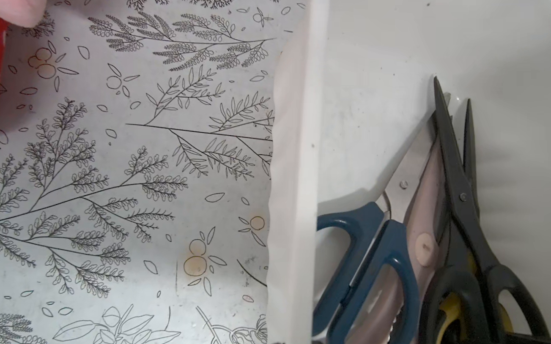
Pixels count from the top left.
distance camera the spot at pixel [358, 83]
about 15.9 centimetres
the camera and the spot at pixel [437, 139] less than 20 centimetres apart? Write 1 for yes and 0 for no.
1
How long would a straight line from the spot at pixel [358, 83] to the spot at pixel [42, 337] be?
about 20.9 centimetres
